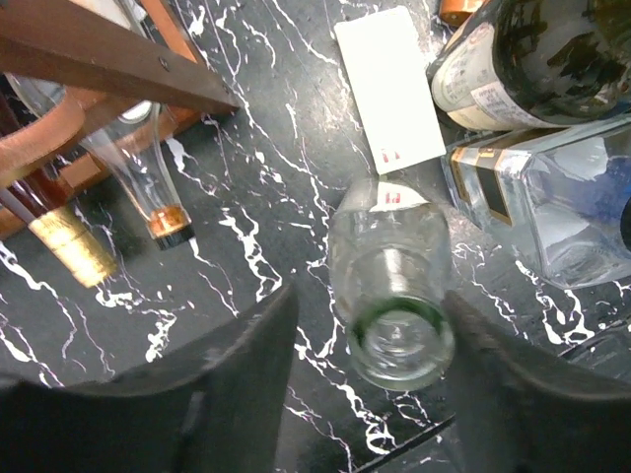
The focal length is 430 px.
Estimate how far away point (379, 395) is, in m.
0.412
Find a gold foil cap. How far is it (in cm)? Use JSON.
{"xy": [56, 227], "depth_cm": 31.7}
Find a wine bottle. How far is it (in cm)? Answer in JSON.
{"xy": [550, 63], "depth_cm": 15.8}
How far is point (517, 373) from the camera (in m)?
0.072
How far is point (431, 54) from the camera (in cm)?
34.1
